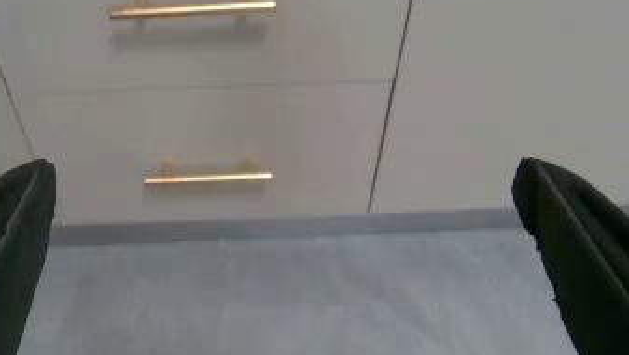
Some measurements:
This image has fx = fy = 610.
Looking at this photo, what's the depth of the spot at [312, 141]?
83 cm

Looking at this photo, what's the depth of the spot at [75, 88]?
69 cm

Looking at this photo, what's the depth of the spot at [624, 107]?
85 cm

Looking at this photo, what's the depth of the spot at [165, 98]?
73 cm

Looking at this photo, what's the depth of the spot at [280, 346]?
81 cm

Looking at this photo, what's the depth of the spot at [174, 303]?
84 cm

